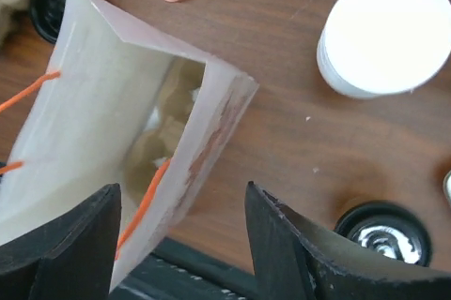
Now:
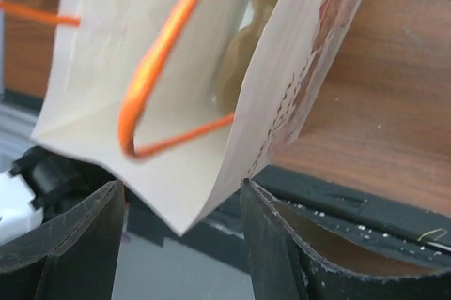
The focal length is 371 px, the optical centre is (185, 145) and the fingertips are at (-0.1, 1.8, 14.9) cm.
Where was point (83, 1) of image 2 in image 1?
[26, 149]
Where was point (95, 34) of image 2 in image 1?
[32, 166]
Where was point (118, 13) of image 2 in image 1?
[52, 148]
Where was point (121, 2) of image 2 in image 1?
[54, 144]
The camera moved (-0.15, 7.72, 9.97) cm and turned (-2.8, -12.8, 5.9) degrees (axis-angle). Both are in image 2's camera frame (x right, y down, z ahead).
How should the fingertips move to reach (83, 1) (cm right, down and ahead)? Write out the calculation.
Same point in image 1: (26, 149)
Lens distortion: small
Corrected for the turn = (26, 149) rotated by (2.8, 12.8, -5.9) degrees = (117, 142)
Shift in y = 142 - 1 = 141 px
Pixels from centre = 142 - 145 = -3 px
Depth = (focal length * move down - pixels from centre * move ahead) / shift = (371 * 7.72 - (-3) * 9.97) / 141 = (2864.12 - (-29.91)) / 141 = 2894.03 / 141 = 20.5 cm
Right of the camera: about -5.7 cm
Down from the camera: about -8.1 cm
Offset = (right, down, depth) - fingertips = (-5.7, -8.1, 20.5) - (-0.1, 1.8, 14.9) = (-5.6, -9.9, 5.6) cm
Between the fingers? no
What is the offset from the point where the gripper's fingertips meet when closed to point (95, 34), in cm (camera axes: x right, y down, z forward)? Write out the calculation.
Same point in image 1: (32, 166)
Lens distortion: small
Corrected for the turn = (32, 166) rotated by (2.8, 12.8, -5.9) degrees = (124, 158)
Shift in y = 158 - 34 = 124 px
Pixels from centre = 158 - 145 = 13 px
Depth = (focal length * move down - pixels from centre * move ahead) / shift = (371 * 7.72 - 13 * 9.97) / 124 = (2864.12 - 129.61) / 124 = 2734.51 / 124 = 22.1 cm
Right of the camera = (x - centre x) * depth / focal length = (95 - 185) * 22.1 / 371 = -5.4 cm
Down from the camera = (y - centre y) * depth / focal length = (34 - 145) * 22.1 / 371 = -6.6 cm
Offset = (right, down, depth) - fingertips = (-5.4, -6.6, 22.1) - (-0.1, 1.8, 14.9) = (-5.3, -8.4, 7.2) cm
Between the fingers? no
